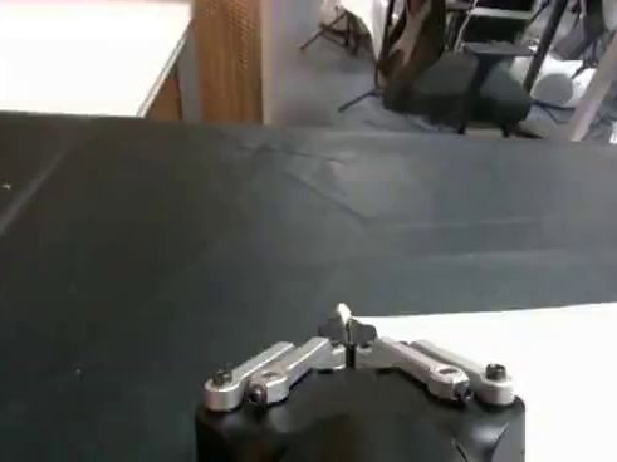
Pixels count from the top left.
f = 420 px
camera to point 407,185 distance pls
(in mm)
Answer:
~345 mm.
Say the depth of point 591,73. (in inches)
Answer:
~93.4 in.
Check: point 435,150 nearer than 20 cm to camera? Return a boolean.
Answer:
False
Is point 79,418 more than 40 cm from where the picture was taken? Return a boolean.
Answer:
False
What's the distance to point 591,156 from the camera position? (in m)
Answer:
~0.407 m.
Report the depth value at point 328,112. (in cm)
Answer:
~233.3 cm.
